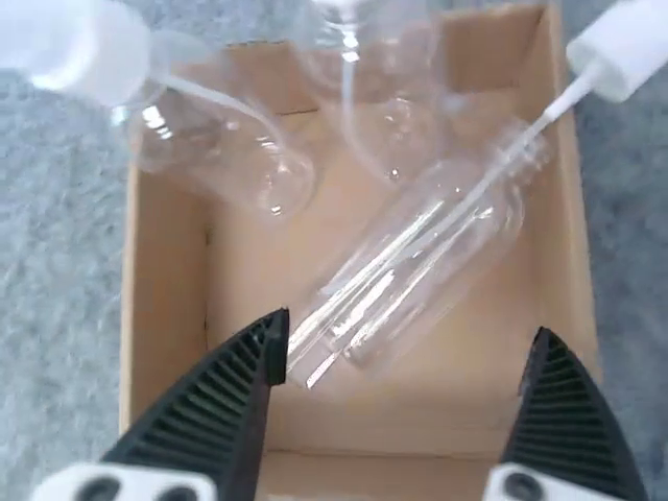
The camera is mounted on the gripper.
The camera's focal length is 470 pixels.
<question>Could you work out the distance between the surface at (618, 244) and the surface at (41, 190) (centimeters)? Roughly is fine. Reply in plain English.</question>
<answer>The distance of the surface at (618, 244) from the surface at (41, 190) is about 31 centimeters.</answer>
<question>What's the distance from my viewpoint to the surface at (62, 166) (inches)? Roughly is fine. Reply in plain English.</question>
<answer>The surface at (62, 166) lies at roughly 11 inches from the camera.</answer>
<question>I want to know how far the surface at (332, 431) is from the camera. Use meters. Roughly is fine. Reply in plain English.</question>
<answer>In camera coordinates, the surface at (332, 431) has a depth of 0.21 meters.</answer>
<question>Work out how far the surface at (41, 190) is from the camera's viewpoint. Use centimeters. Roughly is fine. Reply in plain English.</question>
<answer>The distance from the camera to the surface at (41, 190) is 29 centimeters.</answer>
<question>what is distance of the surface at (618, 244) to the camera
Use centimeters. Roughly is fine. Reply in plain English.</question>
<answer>The distance from the camera to the surface at (618, 244) is 18 centimeters.</answer>
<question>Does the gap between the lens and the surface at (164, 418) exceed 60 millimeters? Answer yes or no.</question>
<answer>yes</answer>
